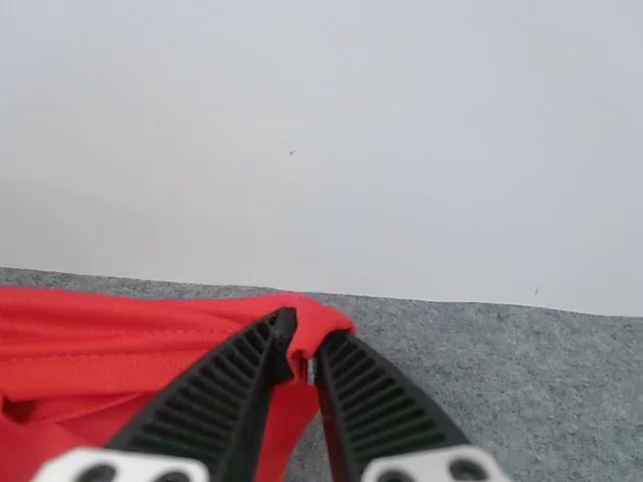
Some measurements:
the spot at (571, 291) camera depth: 0.418m
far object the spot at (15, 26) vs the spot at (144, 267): the spot at (144, 267)
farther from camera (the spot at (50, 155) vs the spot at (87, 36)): the spot at (50, 155)
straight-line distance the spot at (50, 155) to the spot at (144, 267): 0.103m
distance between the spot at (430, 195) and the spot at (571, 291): 0.193m
